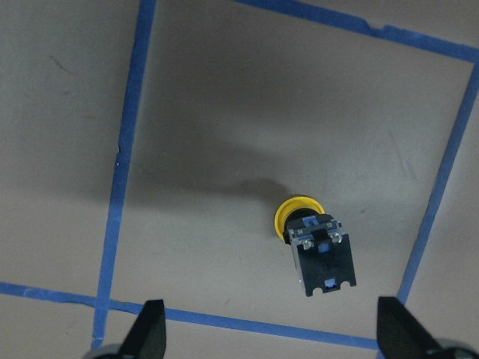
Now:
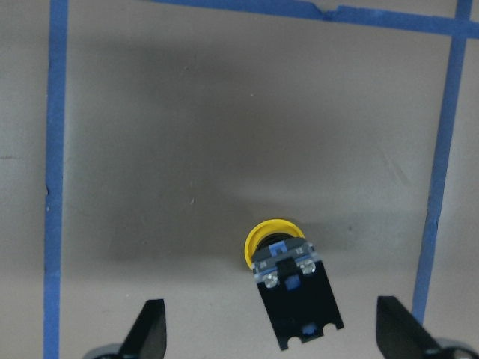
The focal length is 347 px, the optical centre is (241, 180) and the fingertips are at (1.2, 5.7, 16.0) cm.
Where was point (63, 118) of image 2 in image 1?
[140, 90]
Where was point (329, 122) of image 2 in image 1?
[360, 122]
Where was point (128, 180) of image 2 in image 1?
[186, 149]
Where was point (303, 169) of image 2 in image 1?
[332, 159]
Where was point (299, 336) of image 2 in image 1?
[321, 287]
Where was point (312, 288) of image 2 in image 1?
[337, 254]
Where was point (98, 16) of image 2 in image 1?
[181, 5]
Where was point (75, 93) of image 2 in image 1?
[152, 69]
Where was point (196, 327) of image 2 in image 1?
[225, 275]
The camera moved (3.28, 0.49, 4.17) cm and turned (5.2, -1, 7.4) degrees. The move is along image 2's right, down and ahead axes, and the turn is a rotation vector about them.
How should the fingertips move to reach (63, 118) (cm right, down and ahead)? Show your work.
Match in image 1: (140, 90)
Lens distortion: small
Without the rotation = (140, 90) rotated by (-5.2, 1, -7.4) degrees = (140, 136)
Shift in x = 140 − 63 = 77 px
Pixels from centre = 140 − 241 = -101 px
Depth = (focal length × move right − pixels from centre × move ahead) ÷ shift = (347 × 3.28 − (-101) × 4.17) ÷ 77 = (1138.16 − (-421.17)) ÷ 77 = 1559.33 ÷ 77 = 20.3 cm
Right of the camera = (x − centre x) × depth ÷ focal length = (63 − 241) × 20.3 ÷ 347 = -10.4 cm
Down from the camera = (y − centre y) × depth ÷ focal length = (118 − 180) × 20.3 ÷ 347 = -3.6 cm
Offset = (right, down, depth) − fingertips = (-10.4, -3.6, 20.3) − (1.2, 5.7, 16.0) = (-11.6, -9.3, 4.3) cm
Would closing now pinch that exact spot? no
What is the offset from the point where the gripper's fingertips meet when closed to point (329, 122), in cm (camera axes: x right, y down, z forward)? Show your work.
Match in image 1: (360, 122)
Lens distortion: small
Without the rotation = (360, 122) rotated by (-5.2, 1, -7.4) degrees = (359, 139)
Shift in x = 359 − 329 = 30 px
Pixels from centre = 359 − 241 = 118 px
Depth = (focal length × move right − pixels from centre × move ahead) ÷ shift = (347 × 3.28 − 118 × 4.17) ÷ 30 = (1138.16 − 492.06) ÷ 30 = 646.1 ÷ 30 = 21.5 cm
Right of the camera = (x − centre x) × depth ÷ focal length = (329 − 241) × 21.5 ÷ 347 = 5.5 cm
Down from the camera = (y − centre y) × depth ÷ focal length = (122 − 180) × 21.5 ÷ 347 = -3.6 cm
Offset = (right, down, depth) − fingertips = (5.5, -3.6, 21.5) − (1.2, 5.7, 16.0) = (4.3, -9.3, 5.5) cm
Would closing now pinch that exact spot? no
